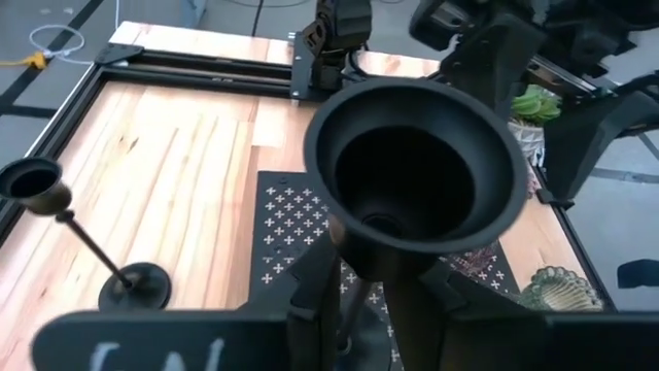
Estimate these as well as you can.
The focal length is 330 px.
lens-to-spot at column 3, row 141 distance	56.9 inches
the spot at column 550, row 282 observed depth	7.2 inches
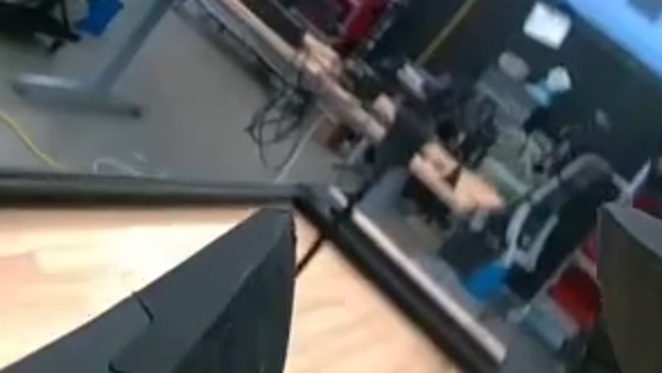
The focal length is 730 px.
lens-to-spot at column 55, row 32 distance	127.3 inches
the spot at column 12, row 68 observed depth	113.2 inches
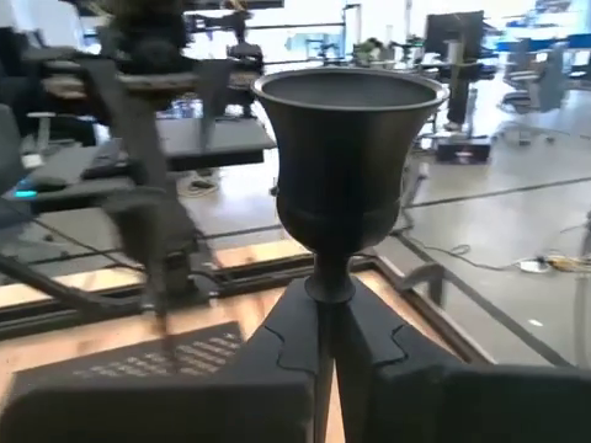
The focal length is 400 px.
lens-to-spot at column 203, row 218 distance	125.9 inches
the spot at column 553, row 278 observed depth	88.0 inches
